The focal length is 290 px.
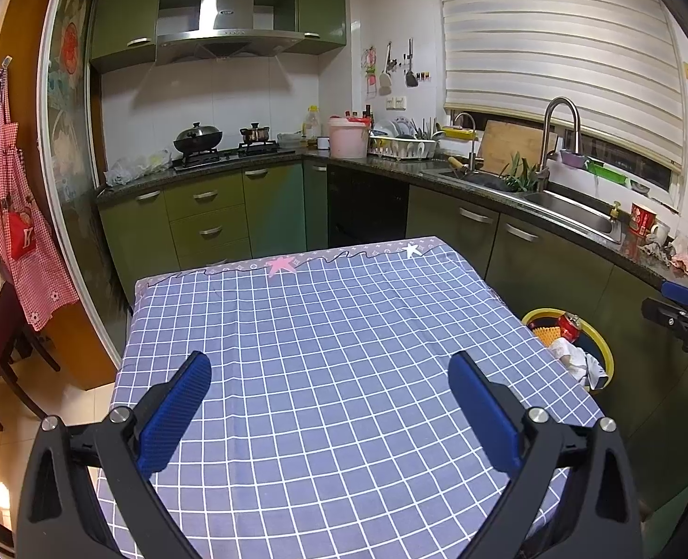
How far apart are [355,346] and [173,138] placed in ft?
6.403

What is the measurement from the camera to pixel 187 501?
0.560 ft

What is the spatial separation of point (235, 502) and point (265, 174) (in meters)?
1.635

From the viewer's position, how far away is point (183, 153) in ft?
4.682

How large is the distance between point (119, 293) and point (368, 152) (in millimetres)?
1637

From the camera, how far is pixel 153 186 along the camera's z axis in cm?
120.8

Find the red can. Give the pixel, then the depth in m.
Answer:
(569, 326), 0.427 m

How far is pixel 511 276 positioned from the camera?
2.626 ft

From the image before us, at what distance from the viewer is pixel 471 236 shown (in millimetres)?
893

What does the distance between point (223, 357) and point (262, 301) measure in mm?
124

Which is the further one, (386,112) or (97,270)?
(386,112)

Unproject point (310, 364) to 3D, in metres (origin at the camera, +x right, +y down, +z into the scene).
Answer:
(-0.040, 0.102, 0.334)

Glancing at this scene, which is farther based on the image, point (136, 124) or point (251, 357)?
point (136, 124)

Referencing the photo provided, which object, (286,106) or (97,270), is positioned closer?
(97,270)

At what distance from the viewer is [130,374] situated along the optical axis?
0.287 m

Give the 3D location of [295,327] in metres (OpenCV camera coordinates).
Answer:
(-0.066, 0.066, 0.391)

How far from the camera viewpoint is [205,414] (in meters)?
0.260

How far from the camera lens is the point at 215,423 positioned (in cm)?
25.2
